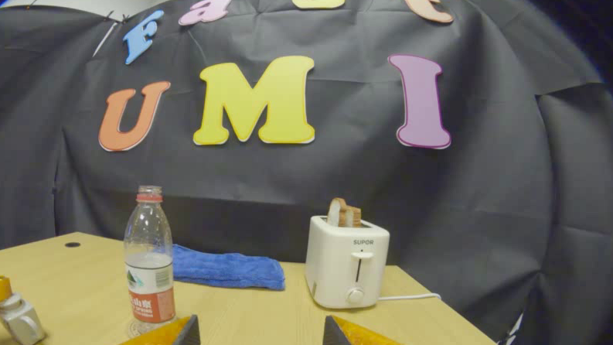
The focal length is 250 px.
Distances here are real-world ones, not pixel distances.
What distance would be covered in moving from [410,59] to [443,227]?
49.3 centimetres

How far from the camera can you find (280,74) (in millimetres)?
667

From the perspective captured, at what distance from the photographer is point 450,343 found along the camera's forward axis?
243 millimetres

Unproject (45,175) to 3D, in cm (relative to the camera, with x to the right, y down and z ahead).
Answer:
(-115.5, -9.3, 70.3)

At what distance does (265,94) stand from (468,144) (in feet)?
1.77

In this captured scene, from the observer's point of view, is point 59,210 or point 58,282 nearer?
point 58,282

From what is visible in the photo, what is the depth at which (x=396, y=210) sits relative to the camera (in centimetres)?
58.4

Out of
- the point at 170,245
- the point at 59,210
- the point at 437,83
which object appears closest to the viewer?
the point at 170,245

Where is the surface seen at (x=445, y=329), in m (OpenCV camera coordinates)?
(0.243, 0.254, 0.289)

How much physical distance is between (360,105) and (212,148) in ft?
1.35

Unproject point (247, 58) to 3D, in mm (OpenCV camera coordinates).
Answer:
(-158, -417, 716)

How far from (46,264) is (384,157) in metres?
0.87

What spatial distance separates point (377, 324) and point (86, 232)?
1.08 meters

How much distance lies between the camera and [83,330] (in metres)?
0.16

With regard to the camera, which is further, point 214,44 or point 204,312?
point 214,44

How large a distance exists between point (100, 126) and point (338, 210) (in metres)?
1.00

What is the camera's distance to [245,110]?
2.211ft

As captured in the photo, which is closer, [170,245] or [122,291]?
[170,245]

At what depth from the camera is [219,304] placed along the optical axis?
1.122ft

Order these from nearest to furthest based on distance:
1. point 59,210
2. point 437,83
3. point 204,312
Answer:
point 204,312 < point 437,83 < point 59,210

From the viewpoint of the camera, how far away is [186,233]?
2.138ft

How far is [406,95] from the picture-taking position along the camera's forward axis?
1.899 feet

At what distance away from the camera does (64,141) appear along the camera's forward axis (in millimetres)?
784
